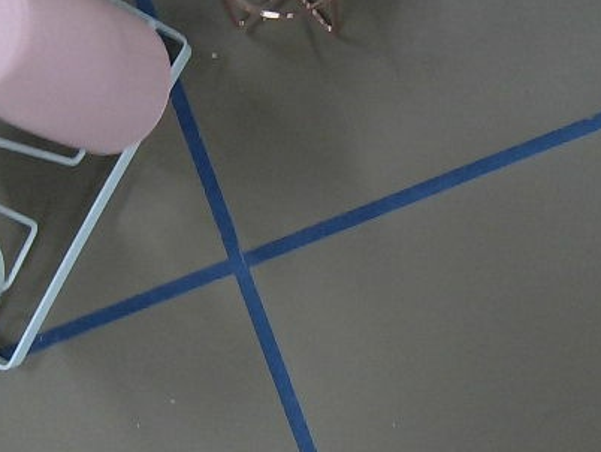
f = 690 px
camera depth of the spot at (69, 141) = 35.9 centimetres
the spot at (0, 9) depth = 29.1 centimetres
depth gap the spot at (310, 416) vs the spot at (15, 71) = 13.5 centimetres
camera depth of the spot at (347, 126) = 44.2 centimetres
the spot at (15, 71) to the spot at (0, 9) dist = 2.5 centimetres
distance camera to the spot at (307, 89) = 44.6 centimetres
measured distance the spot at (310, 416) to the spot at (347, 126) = 18.4 centimetres
